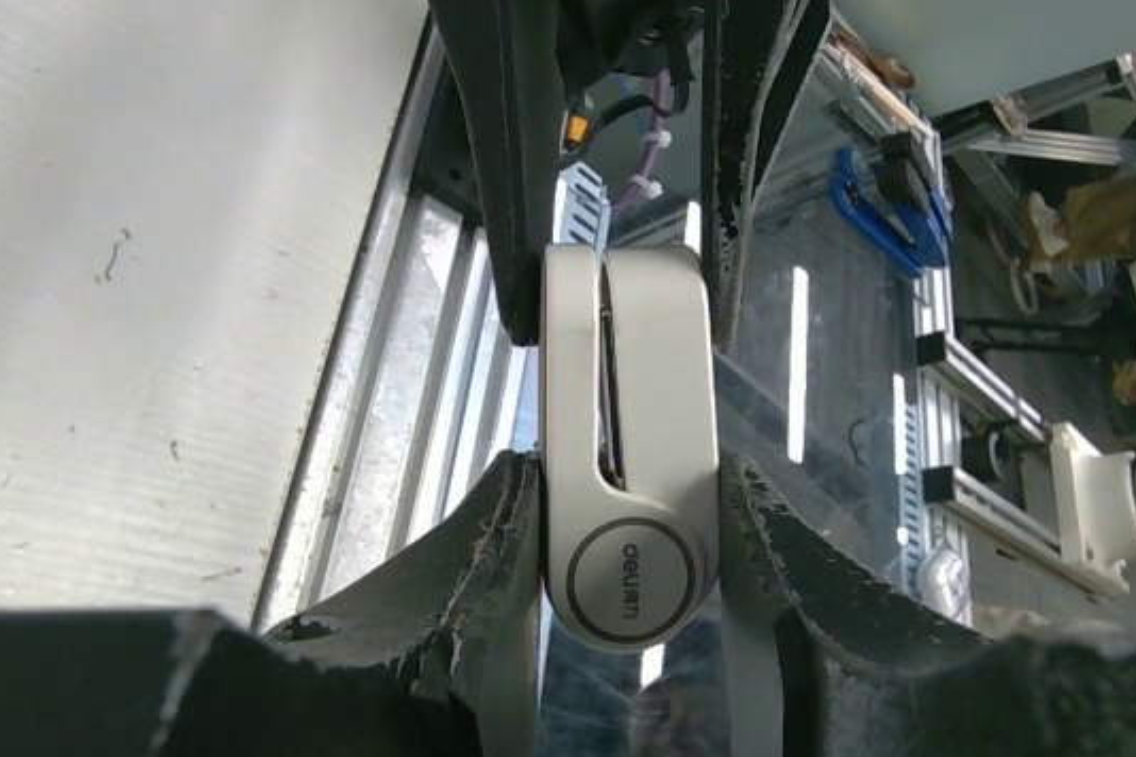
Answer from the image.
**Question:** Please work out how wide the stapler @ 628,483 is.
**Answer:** 0.028 m

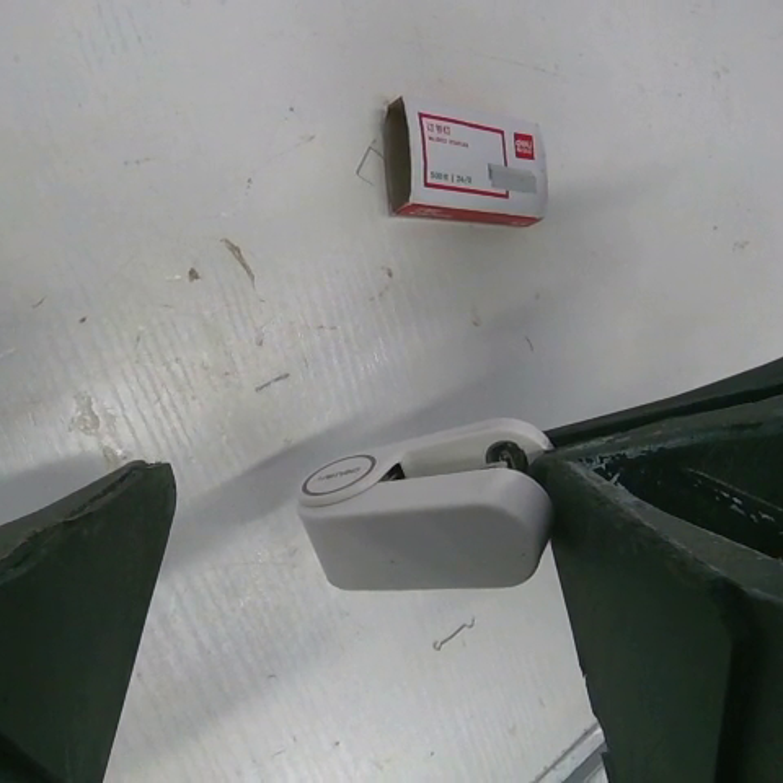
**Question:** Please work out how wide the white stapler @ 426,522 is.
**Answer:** 0.039 m

